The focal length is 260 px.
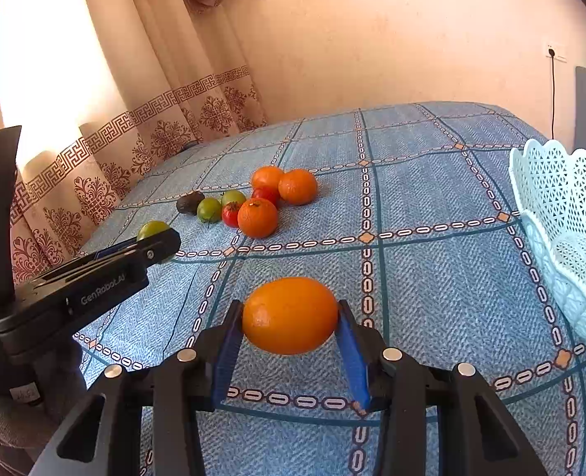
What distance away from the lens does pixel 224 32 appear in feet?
2.673

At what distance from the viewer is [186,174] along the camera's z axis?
431mm

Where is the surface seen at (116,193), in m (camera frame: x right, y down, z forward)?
(-0.405, -0.105, 0.476)

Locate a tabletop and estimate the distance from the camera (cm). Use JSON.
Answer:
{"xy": [435, 287], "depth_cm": 14.7}

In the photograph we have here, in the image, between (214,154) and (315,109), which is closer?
(214,154)

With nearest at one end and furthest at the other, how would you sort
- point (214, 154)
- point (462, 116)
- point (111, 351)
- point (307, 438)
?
point (307, 438)
point (111, 351)
point (462, 116)
point (214, 154)

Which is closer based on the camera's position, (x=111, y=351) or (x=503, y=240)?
(x=503, y=240)

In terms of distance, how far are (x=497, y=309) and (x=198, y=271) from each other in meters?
0.245

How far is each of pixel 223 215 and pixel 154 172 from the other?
40.2 centimetres

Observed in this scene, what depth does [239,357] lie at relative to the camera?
15.1 centimetres

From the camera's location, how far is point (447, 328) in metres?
0.123

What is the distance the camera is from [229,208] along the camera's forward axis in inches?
9.94

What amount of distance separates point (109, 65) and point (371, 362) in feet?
2.515

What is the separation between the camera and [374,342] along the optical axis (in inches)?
3.35

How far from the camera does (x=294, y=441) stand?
0.337ft

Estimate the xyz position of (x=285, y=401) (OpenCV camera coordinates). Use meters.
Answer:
(-0.004, 0.092, 0.122)

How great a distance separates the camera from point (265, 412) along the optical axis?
0.119m

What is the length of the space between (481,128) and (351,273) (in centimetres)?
30.6
